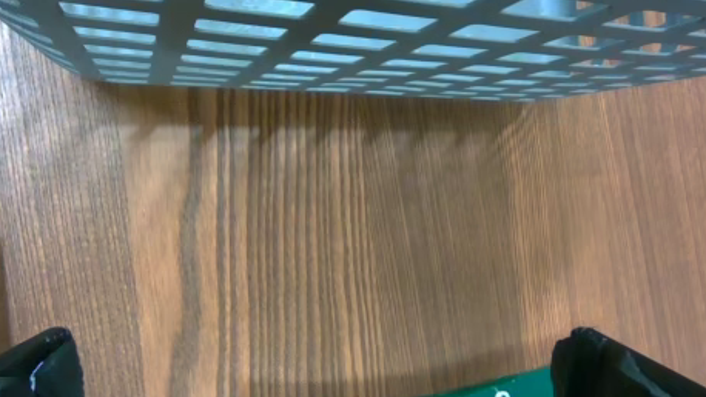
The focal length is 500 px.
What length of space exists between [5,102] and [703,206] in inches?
22.41

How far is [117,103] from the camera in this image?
0.282 meters

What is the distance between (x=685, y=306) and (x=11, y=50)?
55.9cm

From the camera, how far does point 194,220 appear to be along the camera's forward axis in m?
0.297

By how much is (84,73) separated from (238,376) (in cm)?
19.4

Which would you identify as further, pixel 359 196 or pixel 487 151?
pixel 487 151

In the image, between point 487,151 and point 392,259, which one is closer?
point 392,259

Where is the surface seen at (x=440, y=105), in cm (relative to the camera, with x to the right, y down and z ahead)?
(6.4, -6.9, 37.1)

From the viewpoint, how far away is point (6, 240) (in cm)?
25.7

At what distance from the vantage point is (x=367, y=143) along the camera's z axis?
13.60 inches

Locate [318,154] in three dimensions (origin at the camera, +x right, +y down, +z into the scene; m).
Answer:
(-0.023, -0.029, 0.331)

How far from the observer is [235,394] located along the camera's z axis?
0.303m

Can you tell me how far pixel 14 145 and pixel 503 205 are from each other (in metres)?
0.328

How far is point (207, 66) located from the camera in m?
0.209

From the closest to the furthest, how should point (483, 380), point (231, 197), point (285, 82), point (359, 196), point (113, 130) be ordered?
point (285, 82), point (113, 130), point (231, 197), point (359, 196), point (483, 380)

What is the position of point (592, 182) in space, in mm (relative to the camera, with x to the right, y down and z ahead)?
(200, -14, 429)

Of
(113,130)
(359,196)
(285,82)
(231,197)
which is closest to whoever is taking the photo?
(285,82)

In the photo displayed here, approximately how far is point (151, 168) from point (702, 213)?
48.7 cm

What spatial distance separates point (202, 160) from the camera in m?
0.300

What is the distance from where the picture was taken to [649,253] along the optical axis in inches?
17.86

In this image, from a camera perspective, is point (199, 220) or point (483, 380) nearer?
point (199, 220)

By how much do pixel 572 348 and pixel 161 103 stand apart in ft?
0.866

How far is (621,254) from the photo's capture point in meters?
0.440
